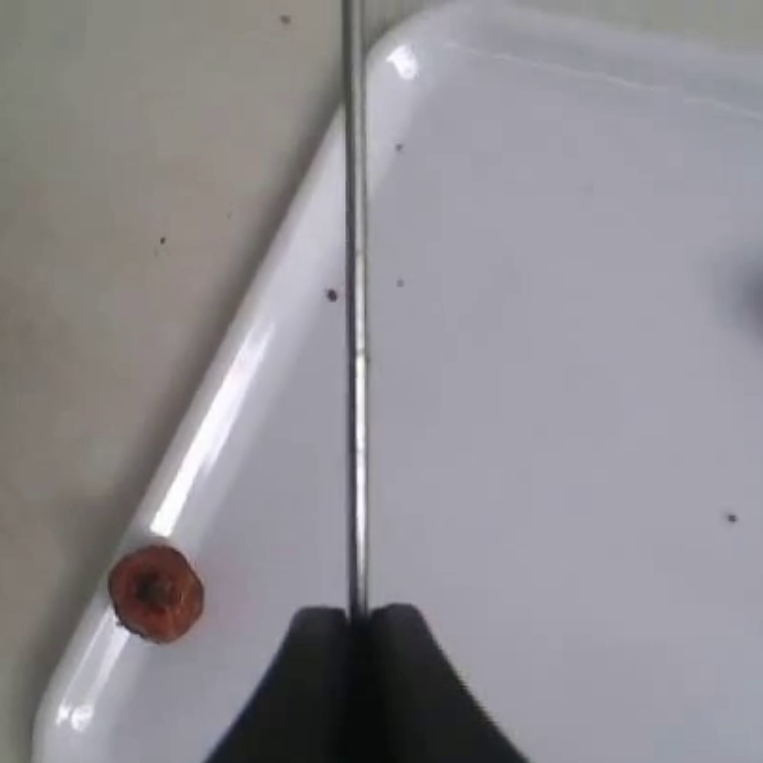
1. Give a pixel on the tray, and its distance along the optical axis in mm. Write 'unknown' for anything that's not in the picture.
(597, 565), 228mm
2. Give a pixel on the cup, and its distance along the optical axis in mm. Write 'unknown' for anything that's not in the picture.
unknown
